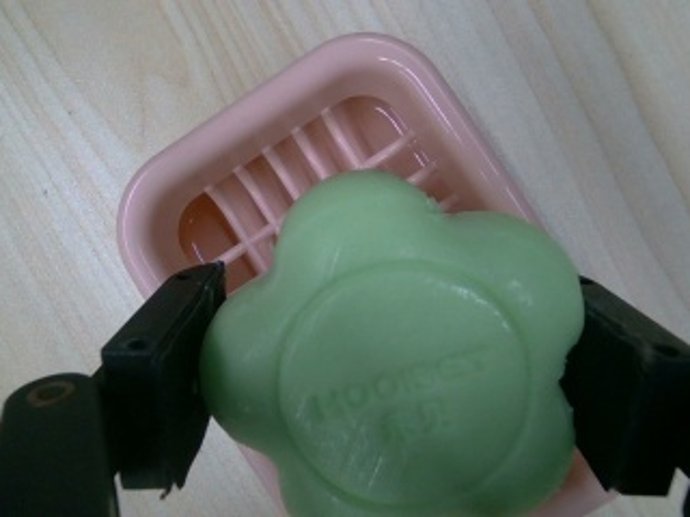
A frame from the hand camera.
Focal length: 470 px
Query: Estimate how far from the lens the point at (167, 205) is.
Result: 11.0cm
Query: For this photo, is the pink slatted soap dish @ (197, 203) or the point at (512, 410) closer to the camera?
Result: the point at (512, 410)
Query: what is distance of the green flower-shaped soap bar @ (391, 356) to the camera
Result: 6.7cm
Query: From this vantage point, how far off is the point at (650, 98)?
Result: 13.7cm
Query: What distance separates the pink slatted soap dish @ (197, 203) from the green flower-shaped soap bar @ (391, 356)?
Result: 7.9cm
